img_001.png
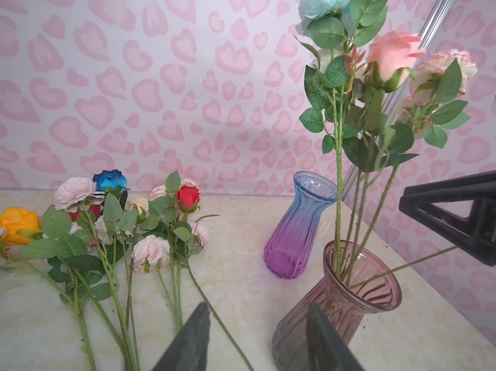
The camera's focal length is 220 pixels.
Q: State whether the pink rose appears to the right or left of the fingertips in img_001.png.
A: Right.
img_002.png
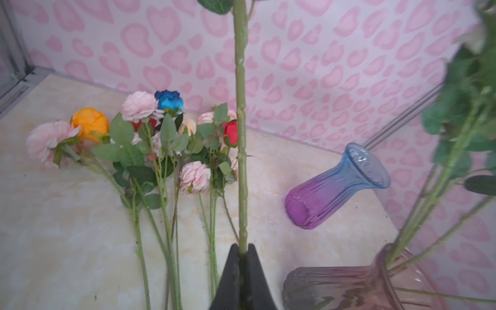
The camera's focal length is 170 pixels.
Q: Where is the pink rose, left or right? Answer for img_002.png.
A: Left.
